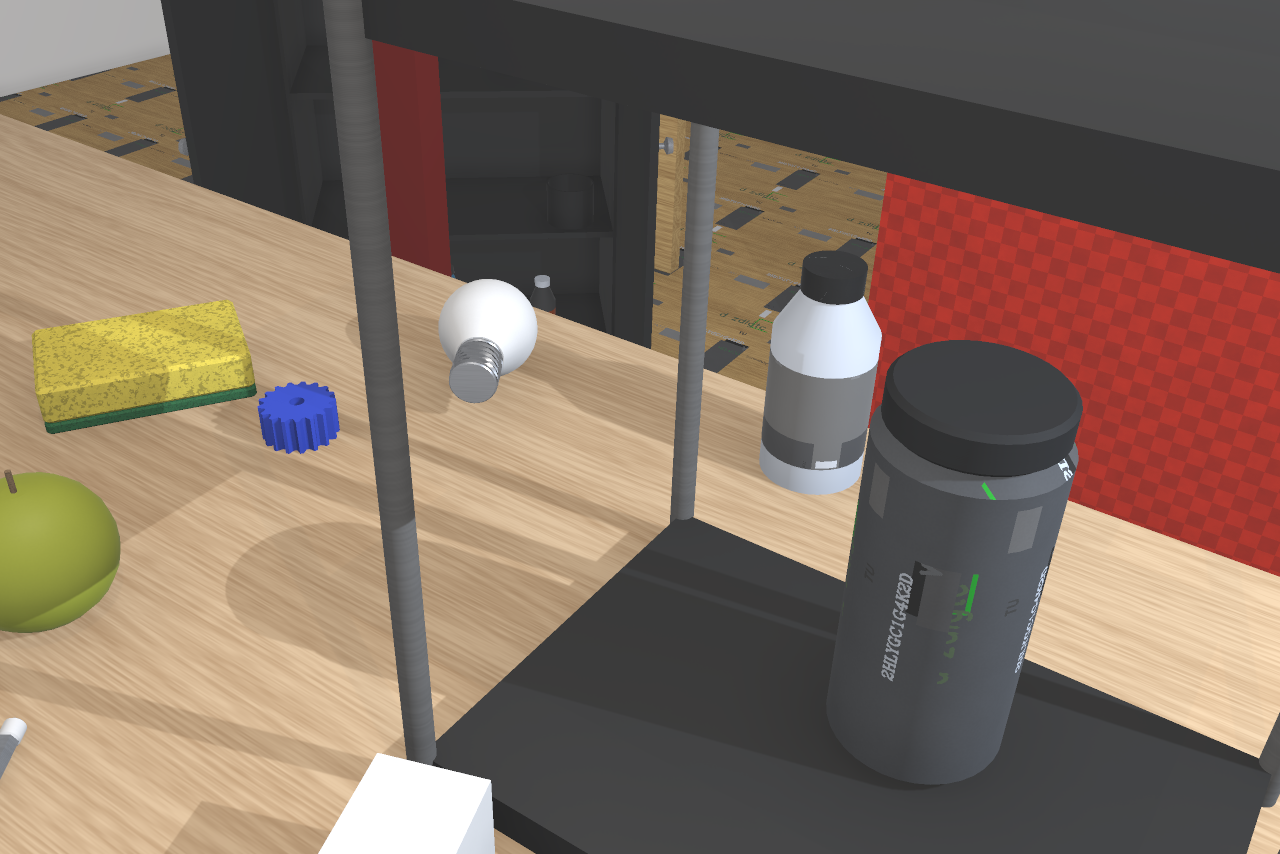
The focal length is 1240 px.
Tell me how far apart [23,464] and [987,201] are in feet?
5.380

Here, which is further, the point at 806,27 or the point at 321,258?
the point at 321,258

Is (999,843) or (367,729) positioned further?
(367,729)

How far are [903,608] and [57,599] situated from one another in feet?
1.083

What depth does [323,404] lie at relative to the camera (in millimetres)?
635

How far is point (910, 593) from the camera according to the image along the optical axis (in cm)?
39.5

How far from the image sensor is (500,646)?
0.520 m

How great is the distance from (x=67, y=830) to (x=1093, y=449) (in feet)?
6.171

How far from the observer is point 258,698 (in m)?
0.492

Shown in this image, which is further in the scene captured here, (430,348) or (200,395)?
(430,348)

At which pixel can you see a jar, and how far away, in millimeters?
(950, 555), 381 millimeters

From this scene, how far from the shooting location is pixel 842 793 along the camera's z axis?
0.440 meters

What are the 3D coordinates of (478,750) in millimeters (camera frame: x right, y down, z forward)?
(-59, 117, 451)

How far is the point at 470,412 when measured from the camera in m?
0.668

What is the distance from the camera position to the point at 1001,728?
1.435 feet

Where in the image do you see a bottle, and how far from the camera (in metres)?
[821,378], 0.578 metres

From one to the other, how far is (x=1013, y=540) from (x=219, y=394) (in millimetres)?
448

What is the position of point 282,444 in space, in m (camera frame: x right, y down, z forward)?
(-0.182, 0.009, 0.633)

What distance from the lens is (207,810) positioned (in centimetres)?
44.7
